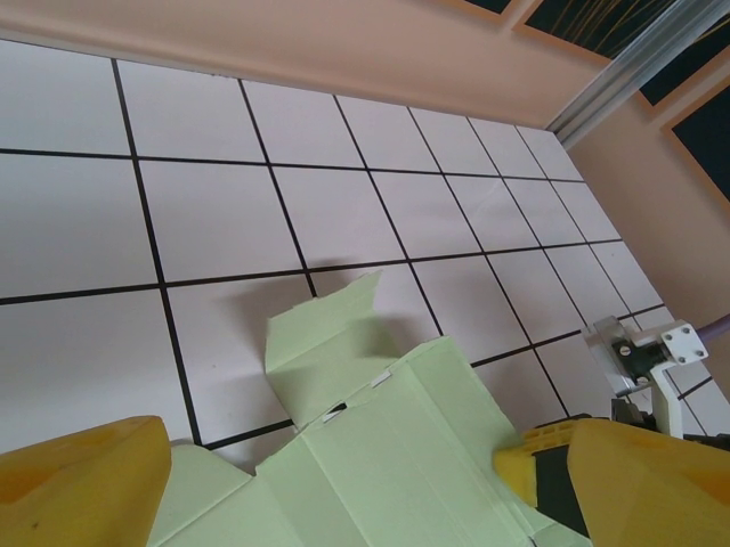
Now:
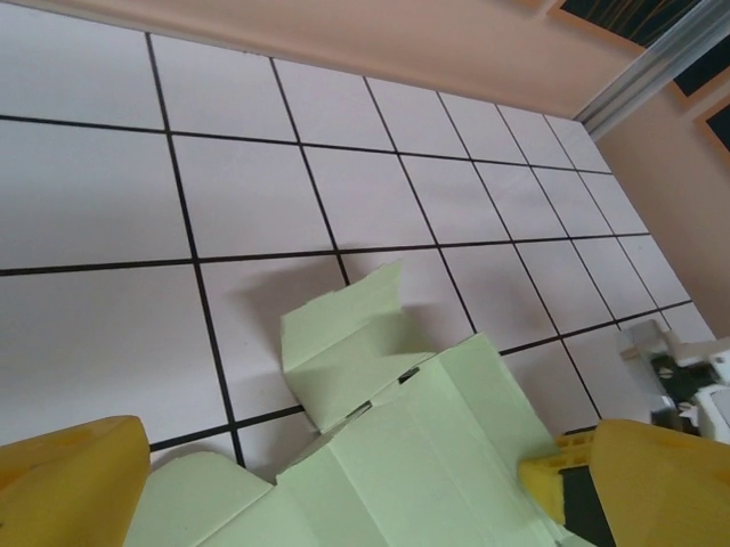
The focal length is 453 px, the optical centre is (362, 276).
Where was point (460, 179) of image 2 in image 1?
[431, 193]
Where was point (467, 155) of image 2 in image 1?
[438, 169]
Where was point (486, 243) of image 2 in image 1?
[458, 255]
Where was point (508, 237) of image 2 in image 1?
[479, 249]
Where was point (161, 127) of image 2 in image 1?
[127, 152]
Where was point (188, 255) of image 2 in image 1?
[155, 280]
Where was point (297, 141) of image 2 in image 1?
[265, 162]
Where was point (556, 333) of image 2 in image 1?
[527, 341]
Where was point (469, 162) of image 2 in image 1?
[440, 176]
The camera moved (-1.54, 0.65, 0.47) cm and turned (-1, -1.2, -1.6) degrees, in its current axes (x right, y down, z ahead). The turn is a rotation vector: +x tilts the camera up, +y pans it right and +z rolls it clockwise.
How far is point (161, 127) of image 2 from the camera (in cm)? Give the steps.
In image 1: (127, 152)
Lens distortion: small
With the camera's turn undone = (127, 152) rotated by (1, 1.2, 1.6) degrees = (141, 138)
Parallax in x = 141 − 161 = -20 px
Pixels from centre = 141 − 362 = -221 px
Depth = (focal length × move right − pixels from centre × move ahead) ÷ parallax = (453 × (-1.54) − (-221) × 0.47) ÷ (-20) = (-697.62 − (-103.87)) ÷ (-20) = -593.75 ÷ (-20) = 29.7 cm
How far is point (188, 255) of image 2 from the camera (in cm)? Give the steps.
In image 1: (155, 280)
Lens distortion: small
With the camera's turn undone = (155, 280) rotated by (1, 1.2, 1.6) degrees = (166, 266)
Parallax in x = 166 − 188 = -22 px
Pixels from centre = 166 − 362 = -196 px
Depth = (focal length × move right − pixels from centre × move ahead) ÷ parallax = (453 × (-1.54) − (-196) × 0.47) ÷ (-22) = (-697.62 − (-92.12)) ÷ (-22) = -605.5 ÷ (-22) = 27.5 cm
